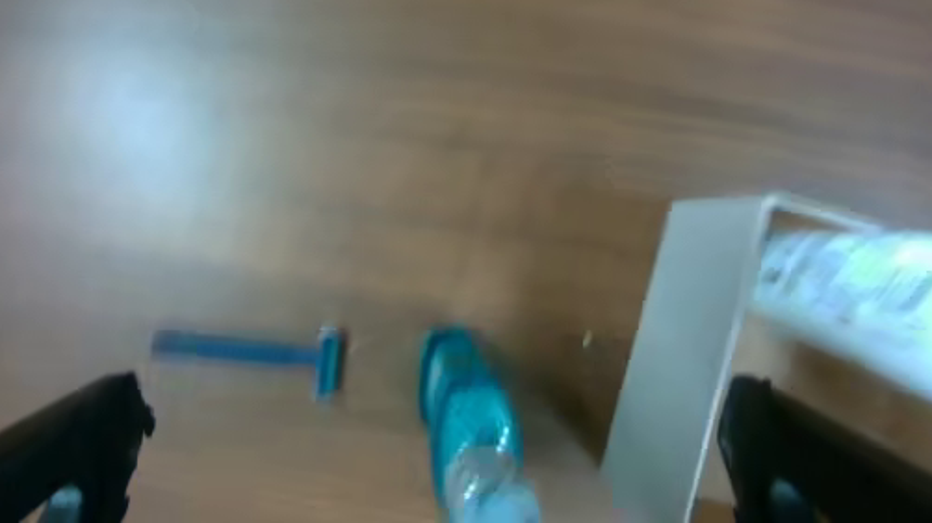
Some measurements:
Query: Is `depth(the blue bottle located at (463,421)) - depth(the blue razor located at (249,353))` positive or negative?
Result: negative
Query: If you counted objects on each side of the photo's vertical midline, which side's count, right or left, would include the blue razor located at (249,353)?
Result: left
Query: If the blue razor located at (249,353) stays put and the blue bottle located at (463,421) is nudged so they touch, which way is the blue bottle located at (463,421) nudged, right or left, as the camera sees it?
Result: left
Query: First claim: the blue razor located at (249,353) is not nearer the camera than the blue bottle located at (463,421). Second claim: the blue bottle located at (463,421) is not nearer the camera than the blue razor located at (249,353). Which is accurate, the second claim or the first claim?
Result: the first claim
